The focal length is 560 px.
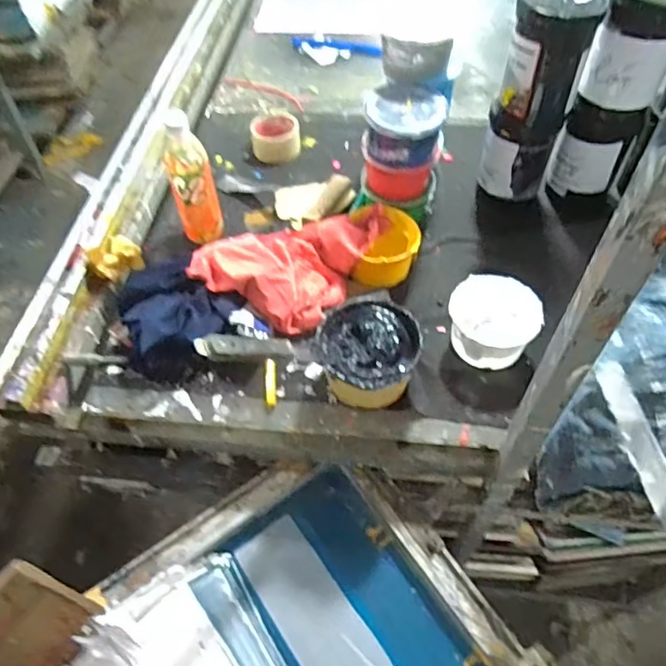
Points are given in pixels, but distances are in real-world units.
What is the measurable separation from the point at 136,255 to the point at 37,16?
155.4 centimetres

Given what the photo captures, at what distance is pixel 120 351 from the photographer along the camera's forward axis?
0.803 metres

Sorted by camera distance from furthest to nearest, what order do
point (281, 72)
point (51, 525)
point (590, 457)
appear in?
point (51, 525), point (281, 72), point (590, 457)

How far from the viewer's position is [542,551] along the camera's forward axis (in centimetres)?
118.0

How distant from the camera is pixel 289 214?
3.065 feet

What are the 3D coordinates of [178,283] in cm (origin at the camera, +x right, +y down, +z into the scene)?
(-21.9, -7.0, 80.0)

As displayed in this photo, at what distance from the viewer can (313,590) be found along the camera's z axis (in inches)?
28.14

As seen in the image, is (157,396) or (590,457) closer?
(590,457)

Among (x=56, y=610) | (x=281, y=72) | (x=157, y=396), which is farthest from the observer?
(x=281, y=72)

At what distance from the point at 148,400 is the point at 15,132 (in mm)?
1886

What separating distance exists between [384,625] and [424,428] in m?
0.254

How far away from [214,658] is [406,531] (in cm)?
28.1

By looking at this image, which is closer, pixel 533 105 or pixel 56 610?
pixel 56 610

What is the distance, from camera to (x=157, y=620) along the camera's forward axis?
700 mm

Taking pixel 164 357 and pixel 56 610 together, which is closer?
pixel 56 610

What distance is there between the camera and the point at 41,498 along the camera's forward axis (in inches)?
62.38

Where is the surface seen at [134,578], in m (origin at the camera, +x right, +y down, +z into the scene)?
(-0.251, 0.309, 0.712)

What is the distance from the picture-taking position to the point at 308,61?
1.279m

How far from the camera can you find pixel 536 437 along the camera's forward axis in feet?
1.921

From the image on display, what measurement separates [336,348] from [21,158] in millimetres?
2073

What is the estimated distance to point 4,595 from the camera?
384 mm

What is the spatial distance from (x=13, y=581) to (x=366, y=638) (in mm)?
441

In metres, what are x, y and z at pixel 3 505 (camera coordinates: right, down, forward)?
(-0.959, 0.504, 1.645)
